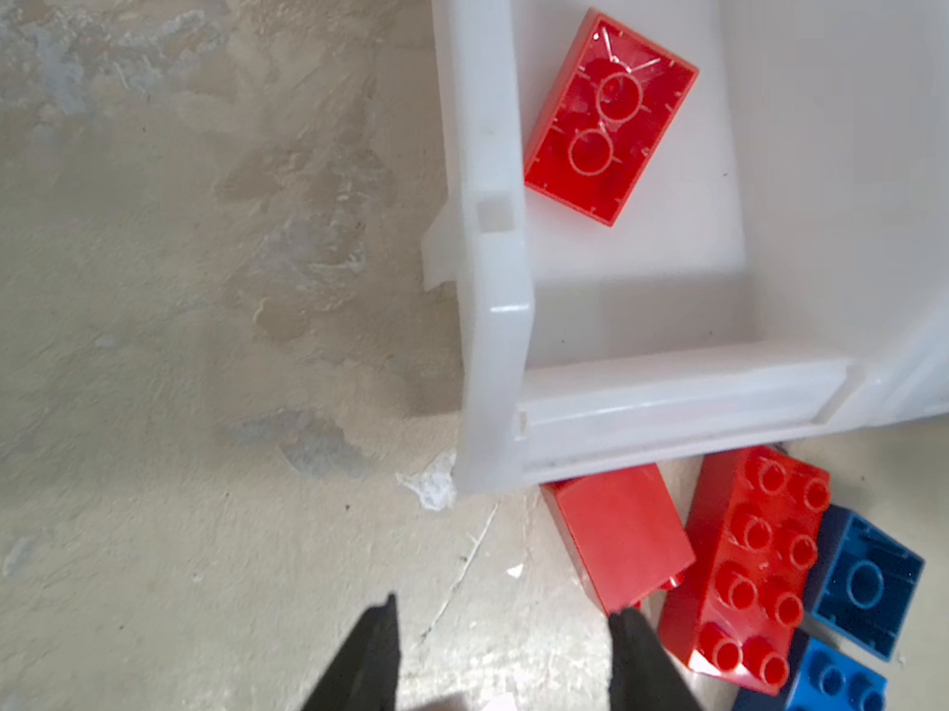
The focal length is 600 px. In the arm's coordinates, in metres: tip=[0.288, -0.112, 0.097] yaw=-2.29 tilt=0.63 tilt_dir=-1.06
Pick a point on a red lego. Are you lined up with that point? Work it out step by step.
Red lego: pixel (611, 107)
Where the gripper would land if lowered straight down: (433, 525)
Error right in the image ≈ 0.048 m
Error up in the image ≈ 0.112 m
Image right, in the arm's axes = (cos(yaw), sin(yaw)) = (cos(-2.29), sin(-2.29)) = (-0.659, -0.752)
Image up, in the arm's axes = (-sin(yaw), cos(yaw)) = (0.752, -0.659)
Move = error right * image right + error up * image up = 0.048 * (-0.659, -0.752) + 0.112 * (0.752, -0.659) = (0.053, -0.110) m
Goal = tip + move = (0.288, -0.112) + (0.053, -0.110) = (0.341, -0.222) m
Distance to move = sqrt(0.053^2 + (-0.110)^2) = 0.122 m
Lined up (within 0.02 m)? 0.122 >= 0.02, so no
